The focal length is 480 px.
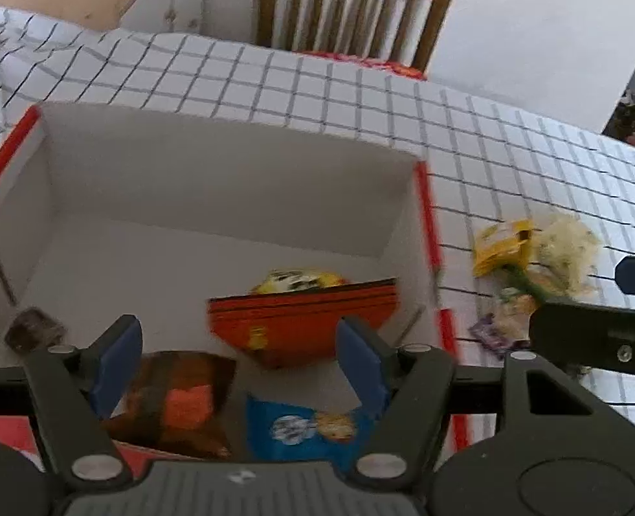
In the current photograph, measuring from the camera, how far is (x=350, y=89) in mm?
554

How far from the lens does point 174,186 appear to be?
34.3 cm

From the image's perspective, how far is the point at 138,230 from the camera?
0.365m

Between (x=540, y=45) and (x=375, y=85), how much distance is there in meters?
0.866

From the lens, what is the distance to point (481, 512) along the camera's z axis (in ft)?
0.180

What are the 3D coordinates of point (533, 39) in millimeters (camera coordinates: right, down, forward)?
(608, -564, 1127)

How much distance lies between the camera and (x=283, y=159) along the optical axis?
32.8cm

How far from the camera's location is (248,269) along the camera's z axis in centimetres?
36.7

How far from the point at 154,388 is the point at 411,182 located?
0.213 meters

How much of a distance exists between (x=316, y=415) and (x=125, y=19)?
58.5 centimetres

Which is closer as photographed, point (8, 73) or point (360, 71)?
point (8, 73)

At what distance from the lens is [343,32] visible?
112.7cm

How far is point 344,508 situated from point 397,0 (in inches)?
46.07

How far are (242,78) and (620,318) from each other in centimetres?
49.6

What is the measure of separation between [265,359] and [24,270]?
0.616ft

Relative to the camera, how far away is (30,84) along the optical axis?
446 mm

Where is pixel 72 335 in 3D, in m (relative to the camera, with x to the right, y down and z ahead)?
(-0.166, 0.056, 0.300)

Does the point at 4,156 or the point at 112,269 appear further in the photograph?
the point at 112,269

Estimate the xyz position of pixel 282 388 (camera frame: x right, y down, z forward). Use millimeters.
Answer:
(-21, 86, 310)

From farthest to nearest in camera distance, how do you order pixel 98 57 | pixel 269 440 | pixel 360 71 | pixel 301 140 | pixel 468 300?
pixel 360 71 → pixel 98 57 → pixel 468 300 → pixel 301 140 → pixel 269 440

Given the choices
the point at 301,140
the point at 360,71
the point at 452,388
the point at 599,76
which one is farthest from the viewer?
the point at 599,76

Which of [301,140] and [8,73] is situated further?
[8,73]

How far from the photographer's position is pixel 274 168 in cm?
33.3
